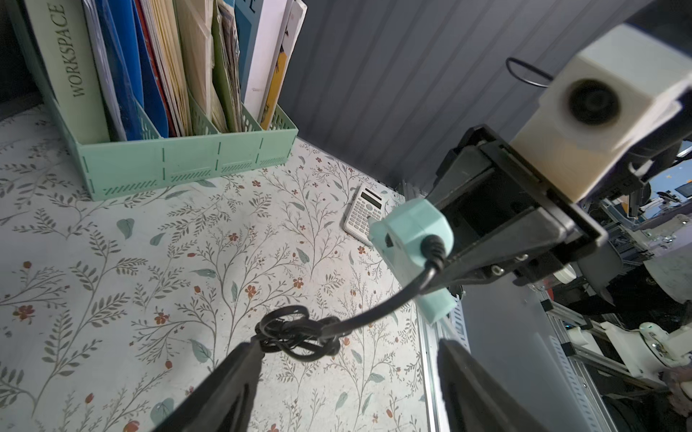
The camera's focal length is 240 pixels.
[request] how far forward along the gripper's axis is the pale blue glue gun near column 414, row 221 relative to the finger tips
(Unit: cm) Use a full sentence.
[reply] In the pointing direction, the distance still to close between the jaws and the pale blue glue gun near column 414, row 221 is 4.1 centimetres.
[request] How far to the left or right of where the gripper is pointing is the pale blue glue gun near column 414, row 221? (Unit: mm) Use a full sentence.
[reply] The side-to-side move that centers the gripper on the pale blue glue gun near column 414, row 221 is 33 millimetres right.
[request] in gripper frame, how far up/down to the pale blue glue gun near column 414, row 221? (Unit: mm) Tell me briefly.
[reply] Move the gripper 33 millimetres up.
